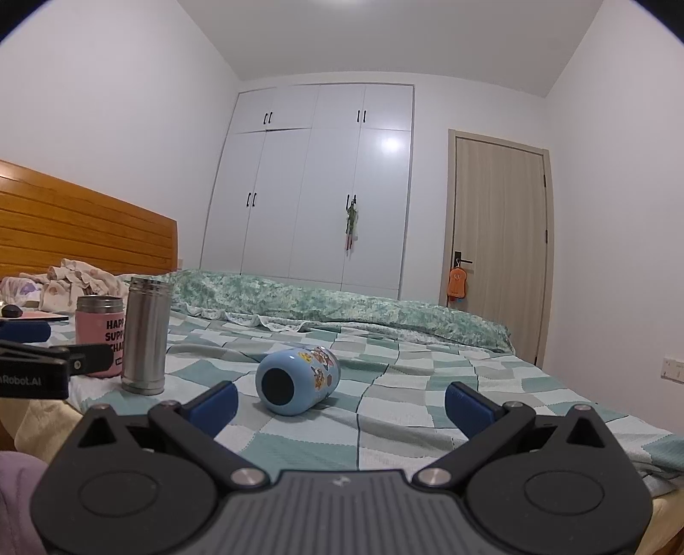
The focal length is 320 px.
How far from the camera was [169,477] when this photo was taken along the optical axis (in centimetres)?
5.0

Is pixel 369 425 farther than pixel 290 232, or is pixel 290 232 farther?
pixel 290 232

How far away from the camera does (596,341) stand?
149.0cm

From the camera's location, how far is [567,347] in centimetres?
184.1

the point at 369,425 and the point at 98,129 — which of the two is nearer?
the point at 369,425

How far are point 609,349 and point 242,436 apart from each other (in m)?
1.926

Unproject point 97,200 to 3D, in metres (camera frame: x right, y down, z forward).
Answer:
(-1.420, -0.629, 1.347)

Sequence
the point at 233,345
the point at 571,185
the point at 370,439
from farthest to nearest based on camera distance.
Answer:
1. the point at 571,185
2. the point at 233,345
3. the point at 370,439

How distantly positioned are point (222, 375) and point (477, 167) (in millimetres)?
2507

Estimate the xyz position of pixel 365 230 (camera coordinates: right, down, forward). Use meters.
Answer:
(0.167, -0.601, 2.384)

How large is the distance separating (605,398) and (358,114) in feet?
9.198

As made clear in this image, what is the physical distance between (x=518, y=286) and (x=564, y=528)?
99.89 inches

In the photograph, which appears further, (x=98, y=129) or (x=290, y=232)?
(x=290, y=232)

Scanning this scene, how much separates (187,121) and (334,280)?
182.0cm

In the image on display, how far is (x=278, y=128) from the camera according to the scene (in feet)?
8.250

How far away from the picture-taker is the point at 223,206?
2.600m

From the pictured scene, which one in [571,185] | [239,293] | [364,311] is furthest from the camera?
[571,185]

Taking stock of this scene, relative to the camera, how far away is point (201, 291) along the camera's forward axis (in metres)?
1.356

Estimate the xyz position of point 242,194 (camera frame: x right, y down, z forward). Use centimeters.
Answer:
(-89.0, -100.3, 256.6)

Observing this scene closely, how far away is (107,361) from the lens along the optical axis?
16.2cm

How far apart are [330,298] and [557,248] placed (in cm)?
202.2

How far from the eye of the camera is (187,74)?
71.46 inches

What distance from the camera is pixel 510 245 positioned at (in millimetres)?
2204
